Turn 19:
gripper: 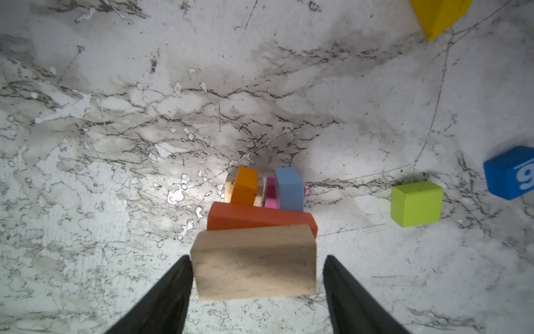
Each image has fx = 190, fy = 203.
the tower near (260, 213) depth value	11cm
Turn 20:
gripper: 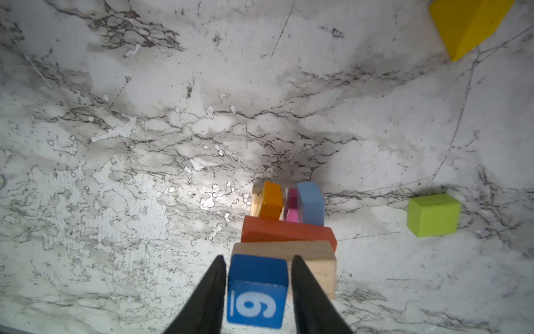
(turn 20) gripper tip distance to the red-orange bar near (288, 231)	3cm
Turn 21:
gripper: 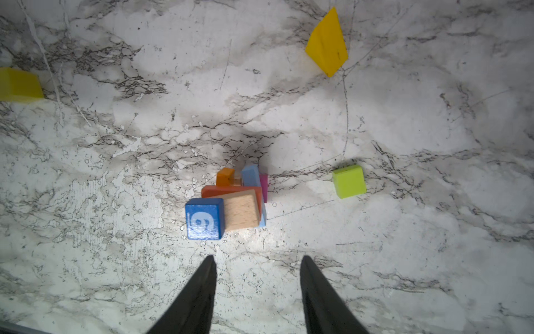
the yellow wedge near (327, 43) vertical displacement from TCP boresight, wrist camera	Up by 10cm
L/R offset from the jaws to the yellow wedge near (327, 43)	Right by 7cm
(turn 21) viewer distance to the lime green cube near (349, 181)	22cm
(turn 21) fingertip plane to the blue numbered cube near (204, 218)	6cm
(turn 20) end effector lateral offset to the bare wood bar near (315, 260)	Right by 3cm
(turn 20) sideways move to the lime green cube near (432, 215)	Right by 15cm
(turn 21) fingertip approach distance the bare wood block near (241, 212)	7cm
